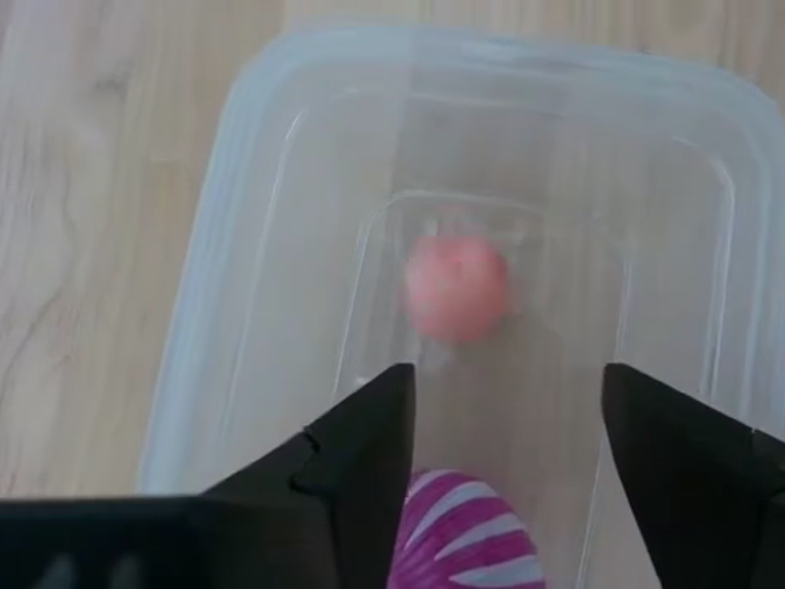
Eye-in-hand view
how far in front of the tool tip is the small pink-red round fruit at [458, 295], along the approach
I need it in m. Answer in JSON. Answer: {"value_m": 0.035}
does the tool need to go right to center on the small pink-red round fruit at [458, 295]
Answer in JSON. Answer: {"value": false}
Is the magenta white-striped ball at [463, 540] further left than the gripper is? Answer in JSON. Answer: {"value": true}
